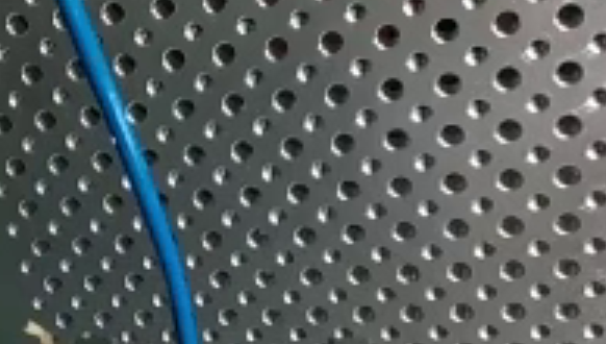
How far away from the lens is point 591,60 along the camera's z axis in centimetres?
34.2

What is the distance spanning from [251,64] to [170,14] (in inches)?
1.41

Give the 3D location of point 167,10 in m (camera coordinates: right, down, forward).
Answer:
(-0.051, -0.060, 0.357)

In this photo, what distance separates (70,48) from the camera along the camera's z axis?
0.370 meters

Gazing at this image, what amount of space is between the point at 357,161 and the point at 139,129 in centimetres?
8.8

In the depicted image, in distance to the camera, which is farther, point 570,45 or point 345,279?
point 345,279

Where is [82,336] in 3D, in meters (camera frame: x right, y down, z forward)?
(-0.103, 0.077, 0.429)

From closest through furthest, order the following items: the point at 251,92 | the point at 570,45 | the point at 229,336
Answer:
the point at 570,45, the point at 251,92, the point at 229,336

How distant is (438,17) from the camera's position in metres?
0.342

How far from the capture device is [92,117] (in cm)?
37.8

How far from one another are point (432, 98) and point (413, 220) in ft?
0.172

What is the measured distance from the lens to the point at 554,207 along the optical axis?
369 millimetres

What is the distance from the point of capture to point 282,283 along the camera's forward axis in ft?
1.320

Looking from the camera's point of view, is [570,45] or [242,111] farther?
[242,111]

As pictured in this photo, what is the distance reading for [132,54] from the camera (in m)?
0.364

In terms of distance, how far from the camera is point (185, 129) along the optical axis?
37.5 centimetres

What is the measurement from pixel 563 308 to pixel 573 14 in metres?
0.121

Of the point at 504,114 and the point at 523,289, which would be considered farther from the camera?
the point at 523,289

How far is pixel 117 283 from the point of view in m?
0.415

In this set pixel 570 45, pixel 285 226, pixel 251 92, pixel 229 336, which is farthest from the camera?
pixel 229 336

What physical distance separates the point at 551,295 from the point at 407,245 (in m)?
0.060

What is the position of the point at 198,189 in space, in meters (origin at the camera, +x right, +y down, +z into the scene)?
(-0.043, 0.007, 0.387)
